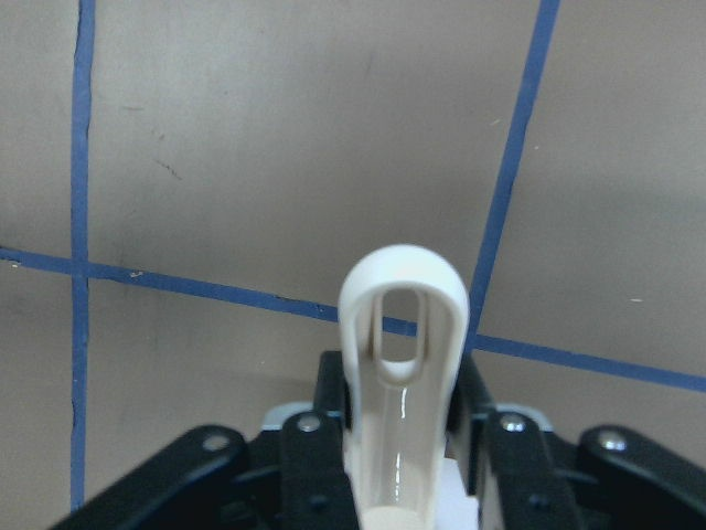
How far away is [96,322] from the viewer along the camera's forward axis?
1.024ft

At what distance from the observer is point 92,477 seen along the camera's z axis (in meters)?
0.337

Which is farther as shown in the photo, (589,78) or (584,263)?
(584,263)

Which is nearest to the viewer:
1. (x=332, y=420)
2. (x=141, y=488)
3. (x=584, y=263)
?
(x=141, y=488)

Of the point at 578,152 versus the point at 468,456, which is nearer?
the point at 468,456

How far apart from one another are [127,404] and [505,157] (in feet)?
0.897

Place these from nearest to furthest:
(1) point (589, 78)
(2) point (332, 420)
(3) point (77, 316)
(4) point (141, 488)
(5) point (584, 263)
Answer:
(4) point (141, 488)
(2) point (332, 420)
(1) point (589, 78)
(5) point (584, 263)
(3) point (77, 316)

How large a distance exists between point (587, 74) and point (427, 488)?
0.719 feet

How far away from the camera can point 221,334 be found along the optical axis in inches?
12.12

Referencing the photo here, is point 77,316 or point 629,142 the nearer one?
point 629,142

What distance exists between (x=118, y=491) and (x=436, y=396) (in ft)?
0.273

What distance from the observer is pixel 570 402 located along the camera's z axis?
301mm

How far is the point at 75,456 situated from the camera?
334mm

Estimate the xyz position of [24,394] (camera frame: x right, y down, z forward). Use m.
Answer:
(-0.214, 0.084, 0.327)

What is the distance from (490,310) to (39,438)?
0.988ft

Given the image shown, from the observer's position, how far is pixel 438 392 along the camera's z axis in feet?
0.459

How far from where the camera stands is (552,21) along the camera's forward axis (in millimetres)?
258

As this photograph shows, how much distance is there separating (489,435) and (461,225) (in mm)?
193

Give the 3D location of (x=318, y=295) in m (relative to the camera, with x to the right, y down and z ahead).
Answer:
(-0.023, 0.018, 0.298)

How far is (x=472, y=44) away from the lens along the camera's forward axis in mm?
264

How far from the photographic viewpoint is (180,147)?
11.21 inches

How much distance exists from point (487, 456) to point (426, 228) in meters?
0.195

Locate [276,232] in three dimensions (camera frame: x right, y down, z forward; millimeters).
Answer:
(-47, -18, 292)
